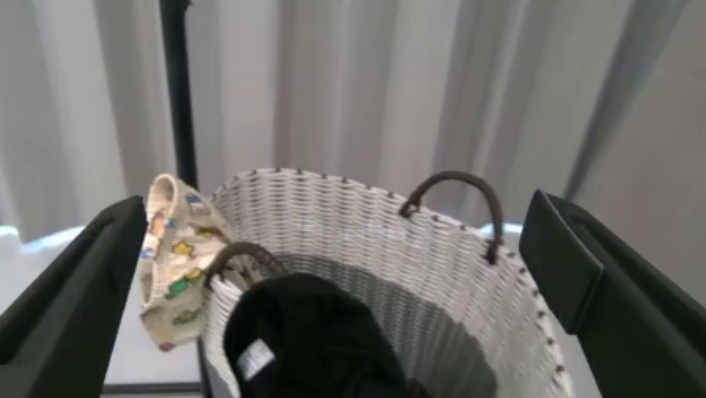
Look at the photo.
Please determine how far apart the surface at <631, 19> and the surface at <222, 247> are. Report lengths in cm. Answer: 109.6
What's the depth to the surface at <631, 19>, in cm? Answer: 117.7
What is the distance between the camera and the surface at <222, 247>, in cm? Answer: 47.6
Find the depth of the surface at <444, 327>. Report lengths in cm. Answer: 73.7
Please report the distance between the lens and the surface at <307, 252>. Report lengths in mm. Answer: 822
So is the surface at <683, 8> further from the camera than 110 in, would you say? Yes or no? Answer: no
